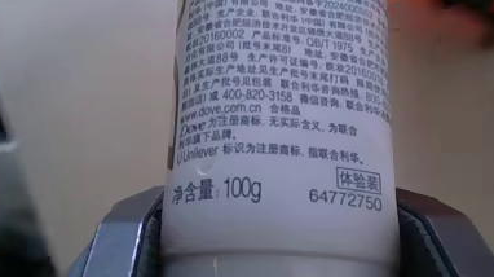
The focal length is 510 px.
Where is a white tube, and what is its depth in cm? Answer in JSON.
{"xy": [281, 215], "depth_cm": 7.1}
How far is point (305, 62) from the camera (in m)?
0.08
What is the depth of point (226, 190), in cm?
7.3
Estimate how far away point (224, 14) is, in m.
0.09
